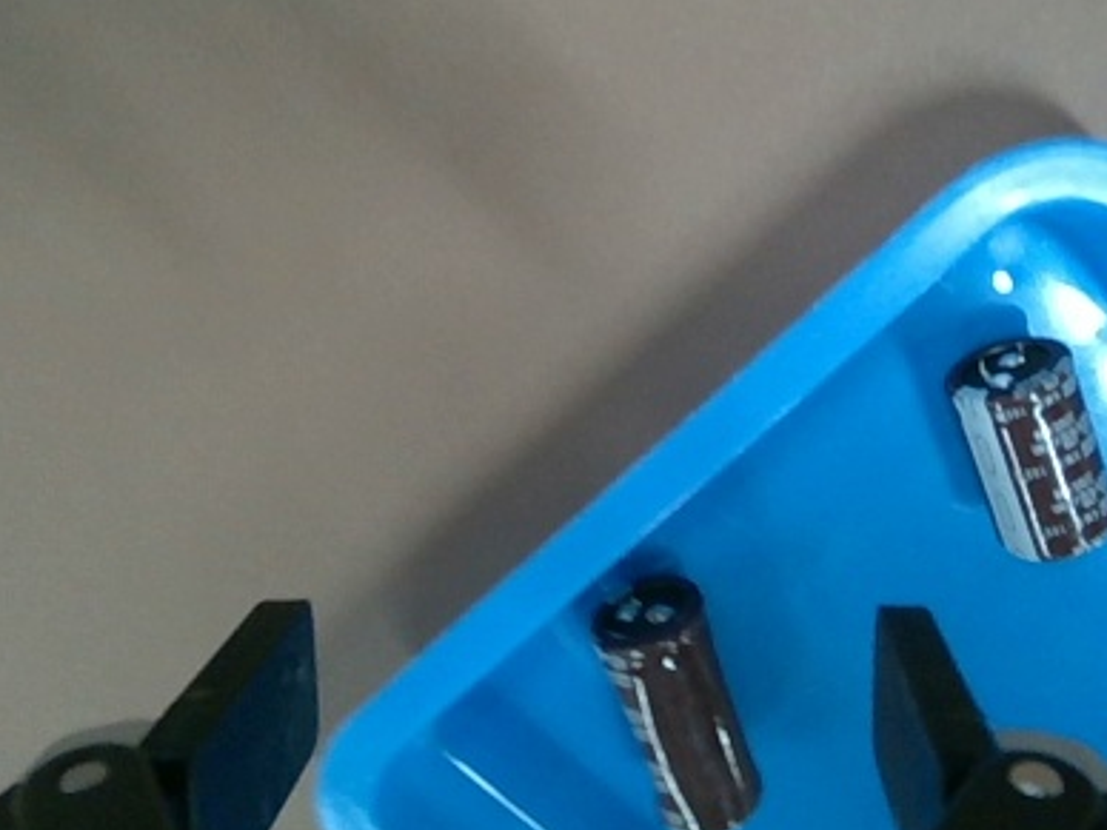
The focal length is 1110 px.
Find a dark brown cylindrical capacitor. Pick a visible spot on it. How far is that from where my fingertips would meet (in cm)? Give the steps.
Where the fingertips would meet: at (593, 678), depth: about 16.4 cm
Dark brown cylindrical capacitor: at (649, 631), depth: about 26.5 cm
Ahead = object depth - fingertip depth = 26.5 - 16.4 = 10.1 cm
Right of the fingertips: about 0.7 cm
Down from the fingertips: about 2.7 cm
Total distance = sqrt(ahead^2 + right^2 + down^2) = sqrt(10.1^2 + 0.7^2 + 2.7^2) = 10.5 cm
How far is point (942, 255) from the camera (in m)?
0.233
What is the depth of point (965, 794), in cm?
10.7
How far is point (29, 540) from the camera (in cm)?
28.7
